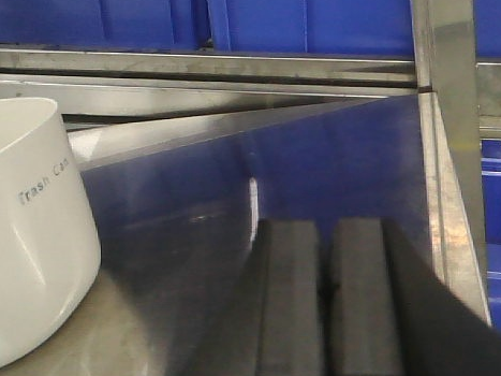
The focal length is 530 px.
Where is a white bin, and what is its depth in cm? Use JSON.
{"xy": [25, 227], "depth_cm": 28.0}
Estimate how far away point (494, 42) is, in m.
0.61
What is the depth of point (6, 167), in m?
0.28
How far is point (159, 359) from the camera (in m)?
0.28
